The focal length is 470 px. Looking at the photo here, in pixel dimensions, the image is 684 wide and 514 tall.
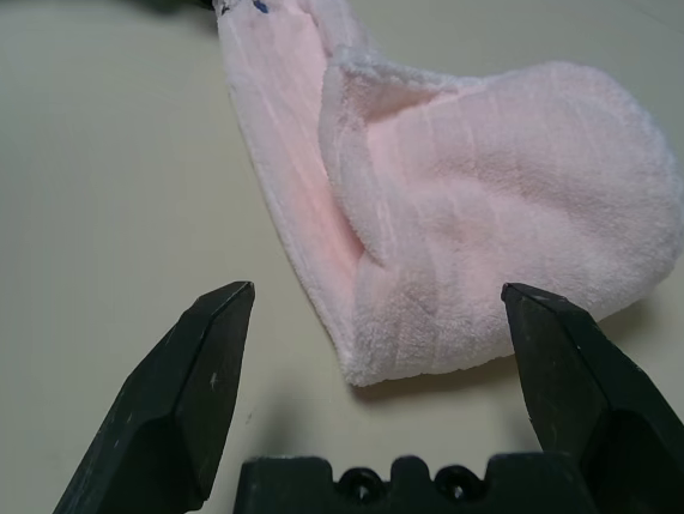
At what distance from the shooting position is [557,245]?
0.16 metres

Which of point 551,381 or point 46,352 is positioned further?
point 46,352

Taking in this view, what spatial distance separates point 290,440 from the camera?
13.9 centimetres

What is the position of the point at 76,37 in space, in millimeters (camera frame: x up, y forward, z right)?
(143, 300, -173)

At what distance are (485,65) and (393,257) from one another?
241 mm

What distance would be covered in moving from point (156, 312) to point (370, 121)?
0.369ft

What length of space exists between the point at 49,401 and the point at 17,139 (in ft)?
0.48

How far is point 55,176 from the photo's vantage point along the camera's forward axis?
0.20 m

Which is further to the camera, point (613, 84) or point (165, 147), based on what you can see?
point (165, 147)

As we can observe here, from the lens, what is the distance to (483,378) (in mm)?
162

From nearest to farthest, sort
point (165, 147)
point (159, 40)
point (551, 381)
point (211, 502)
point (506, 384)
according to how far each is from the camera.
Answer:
1. point (551, 381)
2. point (211, 502)
3. point (506, 384)
4. point (165, 147)
5. point (159, 40)

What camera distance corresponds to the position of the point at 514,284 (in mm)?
124

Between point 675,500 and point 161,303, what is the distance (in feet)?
0.49

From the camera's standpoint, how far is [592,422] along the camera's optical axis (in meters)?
0.08

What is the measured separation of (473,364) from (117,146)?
0.619 ft

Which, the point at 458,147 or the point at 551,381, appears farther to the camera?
the point at 458,147

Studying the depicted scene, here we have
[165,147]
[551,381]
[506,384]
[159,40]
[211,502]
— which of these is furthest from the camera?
[159,40]

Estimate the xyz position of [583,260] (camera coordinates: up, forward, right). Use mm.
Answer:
(-1, 155, 79)

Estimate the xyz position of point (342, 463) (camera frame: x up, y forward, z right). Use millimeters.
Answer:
(-60, 136, 0)

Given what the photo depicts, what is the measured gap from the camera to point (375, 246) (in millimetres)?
158

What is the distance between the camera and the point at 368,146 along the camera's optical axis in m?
0.19

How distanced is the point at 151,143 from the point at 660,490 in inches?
9.13

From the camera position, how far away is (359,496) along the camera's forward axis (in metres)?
0.06
